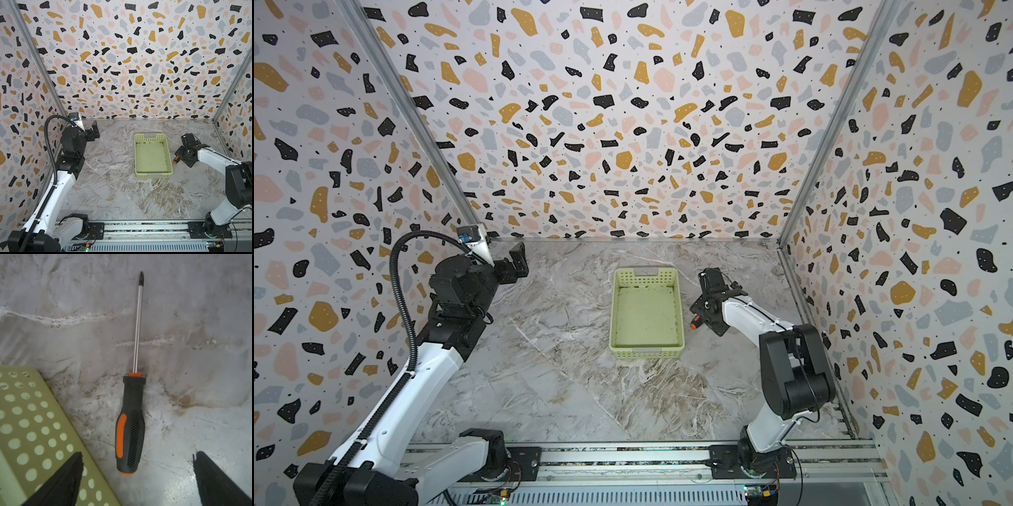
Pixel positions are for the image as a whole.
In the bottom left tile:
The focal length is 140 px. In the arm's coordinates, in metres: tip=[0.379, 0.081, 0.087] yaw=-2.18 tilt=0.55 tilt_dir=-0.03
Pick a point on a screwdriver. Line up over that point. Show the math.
Screwdriver: at (130, 428)
Spot straight below the gripper: (157, 425)
Error right in the image ≈ -0.021 m
Error up in the image ≈ 0.004 m
Image right, in the arm's axes = (cos(yaw), sin(yaw)) = (cos(-2.18), sin(-2.18)) = (-0.572, -0.820)
Image up, in the arm's axes = (-sin(yaw), cos(yaw)) = (0.820, -0.572)
Move = error right × image right + error up × image up = -0.021 × (-0.572, -0.820) + 0.004 × (0.820, -0.572) = (0.015, 0.015) m
Target = tip + move = (0.379, 0.081) + (0.015, 0.015) = (0.394, 0.096) m
Distance to move = √(0.015² + 0.015²) = 0.021 m
Lined up already (within 0.02 m)? 0.021 ≥ 0.02, so no
